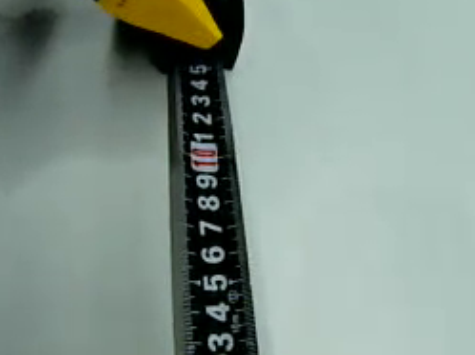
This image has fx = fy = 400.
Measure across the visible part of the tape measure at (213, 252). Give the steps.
Physical size ≈ 2.3 cm
Endpoints: (176, 256), (245, 250)
Size in pixels = √((245 − 176)² + (256 − 250)²) = 69 px
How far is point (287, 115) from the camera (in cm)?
17.5
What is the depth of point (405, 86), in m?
0.184
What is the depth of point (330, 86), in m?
0.183
